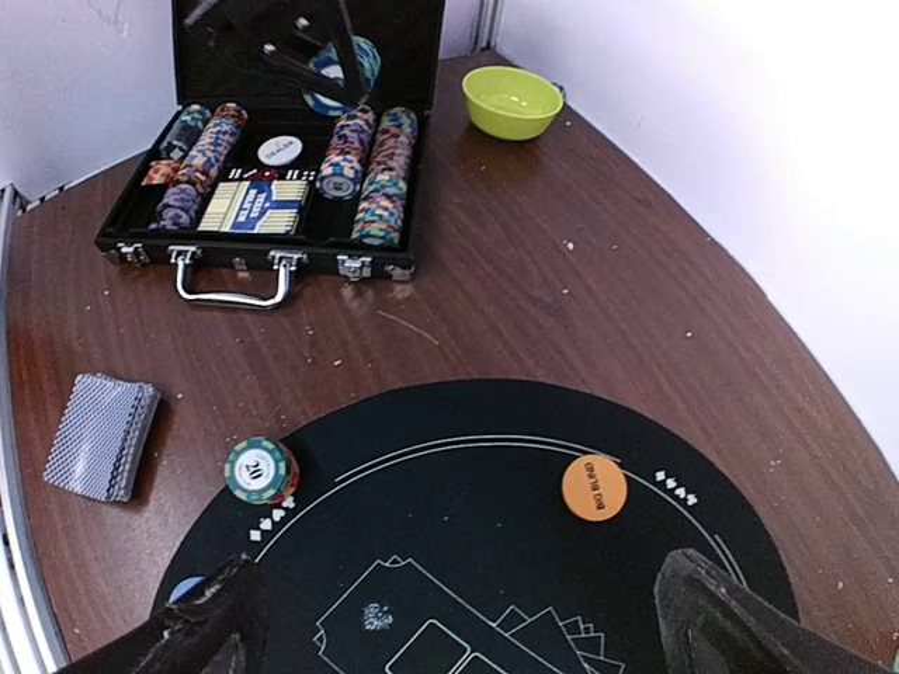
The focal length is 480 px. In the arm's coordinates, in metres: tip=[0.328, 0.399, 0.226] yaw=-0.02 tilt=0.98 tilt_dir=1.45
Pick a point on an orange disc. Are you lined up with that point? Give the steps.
Orange disc: pixel (594, 483)
Going straight down, the gripper lands at: (417, 598)
Gap right in the image ~ 0.123 m
Gap up in the image ~ 0.074 m
Image right, in the arm's axes = (cos(yaw), sin(yaw)) = (cos(-0.02), sin(-0.02)) = (1.000, -0.020)
Image up, in the arm's axes = (-sin(yaw), cos(yaw)) = (0.020, 1.000)
Move = gap right * image right + gap up * image up = 0.123 * (1.000, -0.020) + 0.074 * (0.020, 1.000) = (0.124, 0.072) m
Goal = tip + move = (0.328, 0.399) + (0.124, 0.072) = (0.452, 0.471) m
Length of the move = sqrt(0.124**2 + 0.072**2) = 0.143 m
Lined up (within 0.02 m)? 0.143 >= 0.02, so no
